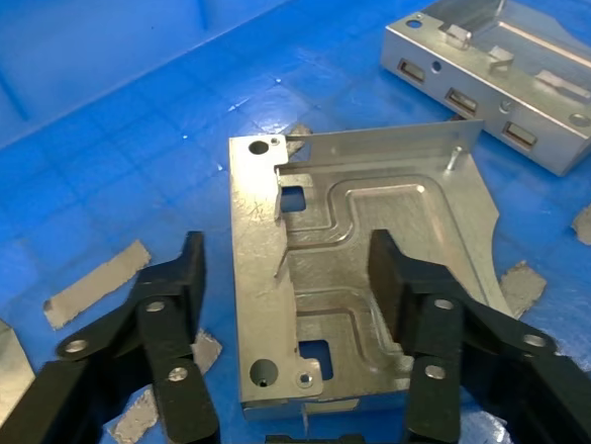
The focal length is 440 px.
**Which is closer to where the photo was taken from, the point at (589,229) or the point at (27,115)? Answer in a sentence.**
The point at (589,229) is closest.

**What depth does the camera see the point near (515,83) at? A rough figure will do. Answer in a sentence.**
Its depth is about 0.31 m.

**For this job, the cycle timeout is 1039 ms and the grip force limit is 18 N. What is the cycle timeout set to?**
1039 ms

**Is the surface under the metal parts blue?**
Yes, the surface under them is blue.

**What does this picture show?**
A black two-fingered gripper is over a bent sheet-metal bracket on a shiny blue surface, with another metal part and some grey scraps around it.

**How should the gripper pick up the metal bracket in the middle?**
Grip it gently by its sides so the thin sheet metal doesn't bend.

